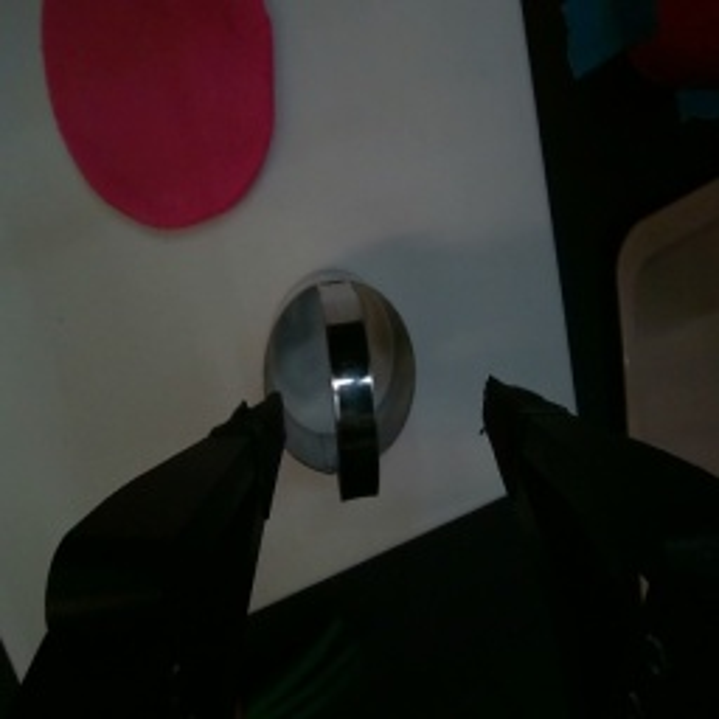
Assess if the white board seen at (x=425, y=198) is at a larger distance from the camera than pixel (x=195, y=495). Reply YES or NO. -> YES
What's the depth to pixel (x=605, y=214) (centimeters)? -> Depth: 21.0 centimeters.
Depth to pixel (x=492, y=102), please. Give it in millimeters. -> Close to 192 millimeters.
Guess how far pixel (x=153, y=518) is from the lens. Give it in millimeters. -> Roughly 80 millimeters from the viewpoint.
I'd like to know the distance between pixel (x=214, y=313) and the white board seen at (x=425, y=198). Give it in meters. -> The distance is about 0.100 meters.
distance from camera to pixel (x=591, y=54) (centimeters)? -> Close to 19.6 centimeters.
